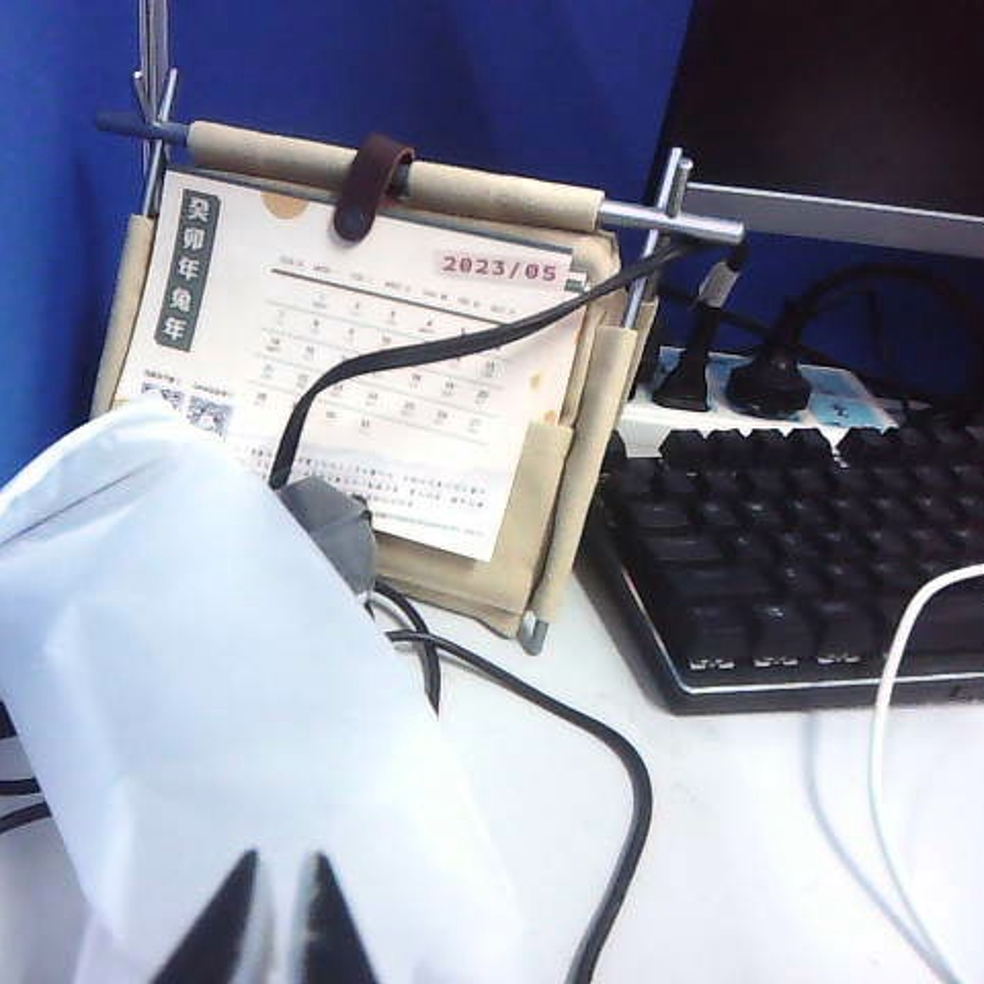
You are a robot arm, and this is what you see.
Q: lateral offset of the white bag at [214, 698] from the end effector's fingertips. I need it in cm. left: 3.2 centimetres
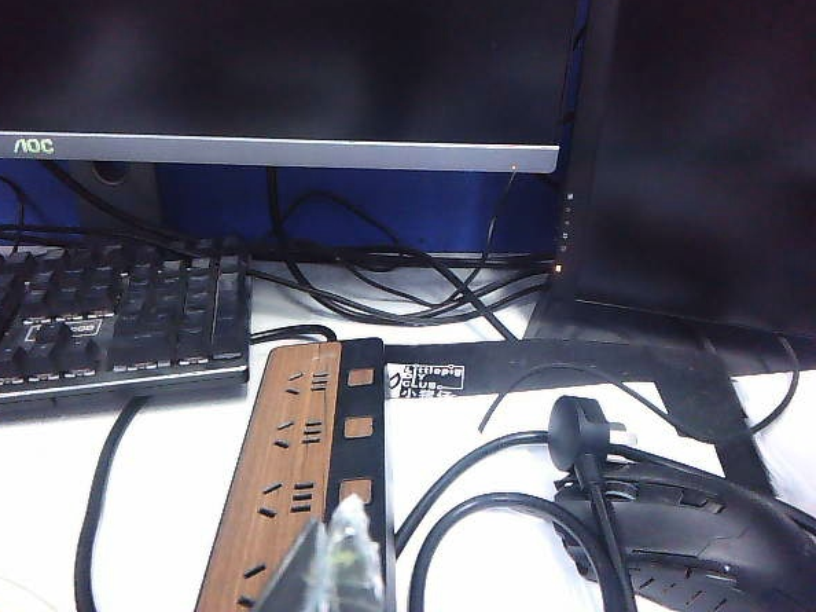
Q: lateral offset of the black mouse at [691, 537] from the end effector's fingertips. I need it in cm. right: 13.3 centimetres
